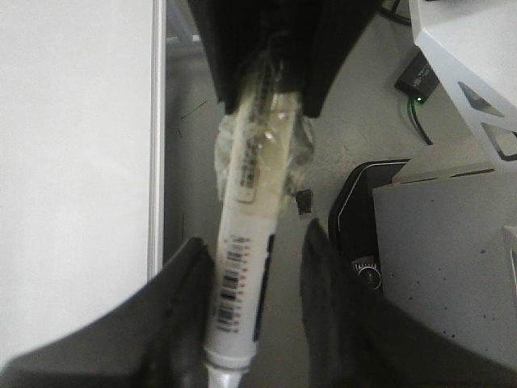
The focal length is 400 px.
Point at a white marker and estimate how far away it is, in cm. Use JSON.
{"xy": [268, 112], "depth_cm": 10.3}
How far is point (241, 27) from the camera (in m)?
0.094
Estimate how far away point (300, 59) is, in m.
0.098
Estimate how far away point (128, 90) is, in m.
0.405
